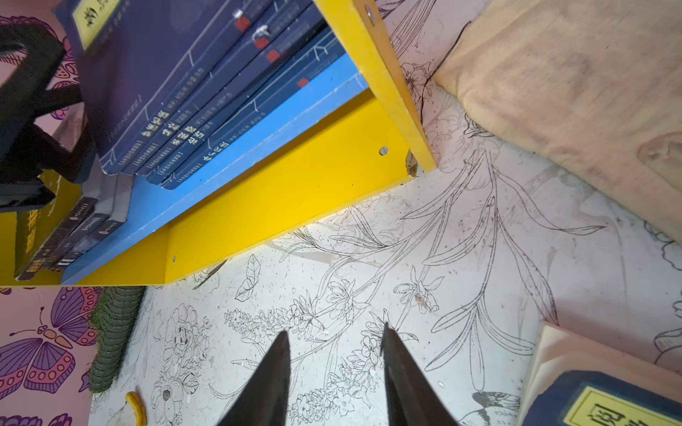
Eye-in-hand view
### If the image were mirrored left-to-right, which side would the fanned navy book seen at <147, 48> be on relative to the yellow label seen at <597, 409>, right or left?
right

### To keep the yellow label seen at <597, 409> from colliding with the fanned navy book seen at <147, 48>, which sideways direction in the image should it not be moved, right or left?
left

